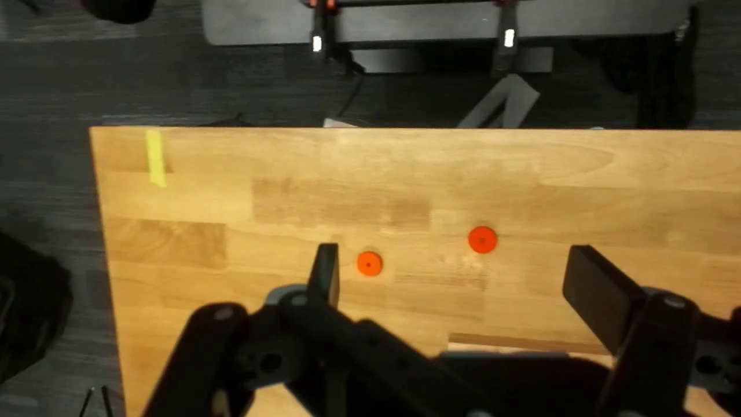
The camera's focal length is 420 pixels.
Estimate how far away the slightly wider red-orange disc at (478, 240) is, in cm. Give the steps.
Real span ~ 3.9 cm
Opposite edges: (468, 240), (497, 240)
Span in pixels = 497 - 468 = 29 px
Distance from the camera = focal length * real span / span in pixels = 420 * 3.9 / 29 = 56.5 cm
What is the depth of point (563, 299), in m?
0.57
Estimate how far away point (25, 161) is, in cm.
165.3
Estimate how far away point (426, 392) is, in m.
0.07
